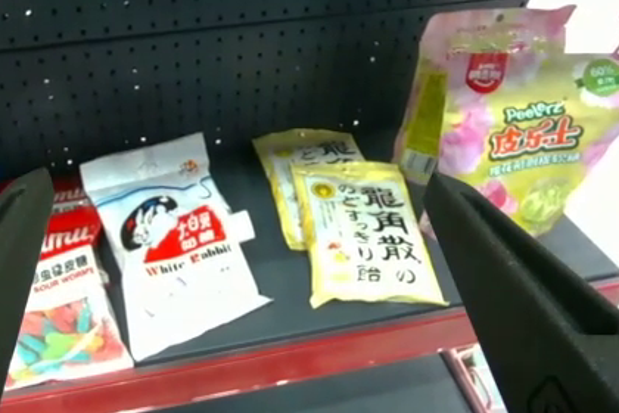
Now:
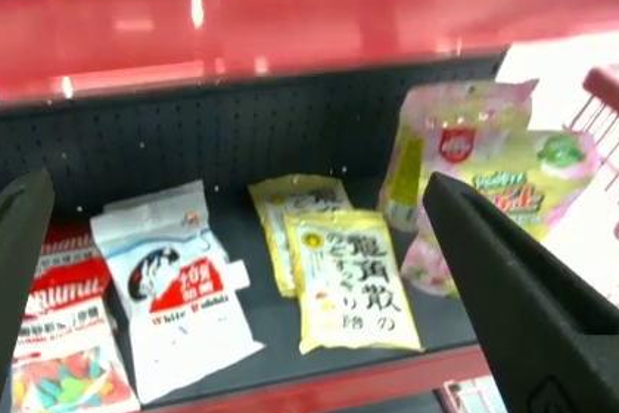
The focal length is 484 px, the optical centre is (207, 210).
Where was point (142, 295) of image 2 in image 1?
[136, 244]
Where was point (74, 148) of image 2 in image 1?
[63, 90]
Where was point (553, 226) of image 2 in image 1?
[592, 166]
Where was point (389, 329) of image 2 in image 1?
[409, 282]
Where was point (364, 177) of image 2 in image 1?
[377, 130]
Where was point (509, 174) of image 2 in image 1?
[544, 105]
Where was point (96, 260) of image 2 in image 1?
[86, 209]
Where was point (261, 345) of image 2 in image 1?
[267, 299]
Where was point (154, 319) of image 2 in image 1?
[149, 269]
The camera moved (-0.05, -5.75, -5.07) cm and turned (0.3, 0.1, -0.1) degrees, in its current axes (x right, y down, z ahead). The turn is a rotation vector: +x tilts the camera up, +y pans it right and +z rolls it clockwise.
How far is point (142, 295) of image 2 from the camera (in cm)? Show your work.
Same point in image 1: (136, 244)
Lens distortion: small
Without the rotation = (136, 244) rotated by (-0.3, -0.1, 0.1) degrees = (135, 246)
Disparity in y = 246 - 295 = -49 px
Pixels from centre = 246 - 210 = 36 px
Depth = (focal length * move down - pixels from centre * move ahead) / disparity = (484 * (-5.75) - 36 * (-5.07)) / (-49) = (-2783 - (-182.52)) / (-49) = -2600.48 / (-49) = 53.1 cm
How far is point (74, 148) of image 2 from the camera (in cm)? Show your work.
Same point in image 1: (63, 90)
Lens distortion: small
Without the rotation = (63, 90) rotated by (-0.3, -0.1, 0.1) degrees = (62, 92)
Disparity in y = 92 - 148 = -56 px
Pixels from centre = 92 - 210 = -118 px
Depth = (focal length * move down - pixels from centre * move ahead) / disparity = (484 * (-5.75) - (-118) * (-5.07)) / (-56) = (-2783 - 598.26) / (-56) = -3381.26 / (-56) = 60.4 cm
